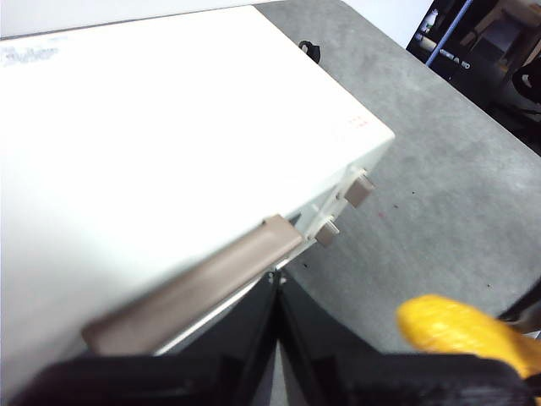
The sideways correction needed to align the end effector with the handle at pixel (194, 288) is 0.046 metres left.
In the pointing direction, the distance still to close between the jaws and the handle at pixel (194, 288) is 0.076 metres.
